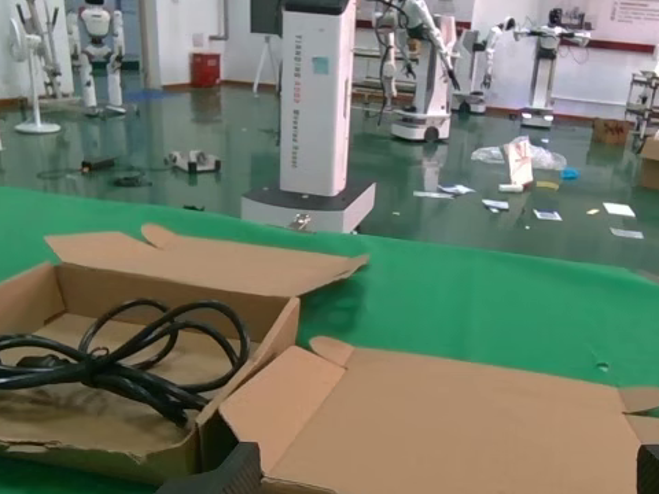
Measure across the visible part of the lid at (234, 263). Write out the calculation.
True span: about 31.3 cm
Edges: (48, 236), (342, 279)
Apparent span = sqrt((342 - 48)^2 + (279 - 236)^2) = 297 px
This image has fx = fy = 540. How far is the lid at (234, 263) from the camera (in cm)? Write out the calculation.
Distance from the camera = focal length * true span / apparent span = 540 * 31.3 / 297 = 56.9 cm
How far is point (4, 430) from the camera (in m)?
0.37
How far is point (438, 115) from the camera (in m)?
5.79
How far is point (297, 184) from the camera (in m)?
2.65
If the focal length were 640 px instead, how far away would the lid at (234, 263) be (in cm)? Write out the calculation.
Distance from the camera = focal length * true span / apparent span = 640 * 31.3 / 297 = 67.4 cm
